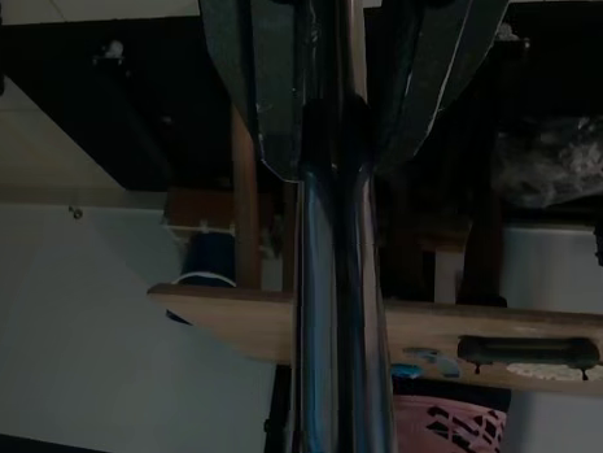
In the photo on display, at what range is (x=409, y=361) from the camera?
3.303 feet

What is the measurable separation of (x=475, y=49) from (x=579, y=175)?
1.340 meters

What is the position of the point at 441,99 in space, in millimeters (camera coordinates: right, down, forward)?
(24, -22, 88)

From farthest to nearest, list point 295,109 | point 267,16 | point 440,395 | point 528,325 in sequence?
point 440,395 → point 528,325 → point 295,109 → point 267,16

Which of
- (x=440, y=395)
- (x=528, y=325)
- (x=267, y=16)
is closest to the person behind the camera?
(x=267, y=16)

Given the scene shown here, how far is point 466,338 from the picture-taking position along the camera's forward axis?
30.56 inches

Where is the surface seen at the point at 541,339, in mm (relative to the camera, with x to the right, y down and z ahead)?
(341, 160, 736)

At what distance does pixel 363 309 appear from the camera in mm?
82

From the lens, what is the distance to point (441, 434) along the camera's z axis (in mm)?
1116

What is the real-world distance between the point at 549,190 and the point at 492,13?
1320 millimetres

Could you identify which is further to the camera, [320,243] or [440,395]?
[440,395]

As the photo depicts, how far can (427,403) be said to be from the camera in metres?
1.144

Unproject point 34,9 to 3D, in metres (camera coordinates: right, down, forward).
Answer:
(-0.584, -0.474, 1.107)

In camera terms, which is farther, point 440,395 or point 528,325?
point 440,395

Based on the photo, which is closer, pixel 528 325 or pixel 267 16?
pixel 267 16

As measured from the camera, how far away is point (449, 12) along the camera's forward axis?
6.8cm

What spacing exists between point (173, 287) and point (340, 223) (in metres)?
0.746

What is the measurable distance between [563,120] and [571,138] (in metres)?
0.046

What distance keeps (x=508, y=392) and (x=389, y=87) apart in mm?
1272

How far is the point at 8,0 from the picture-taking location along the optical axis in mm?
1091

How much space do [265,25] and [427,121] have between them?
3.6cm

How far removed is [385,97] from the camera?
3.23 inches

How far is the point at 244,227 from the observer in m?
0.881
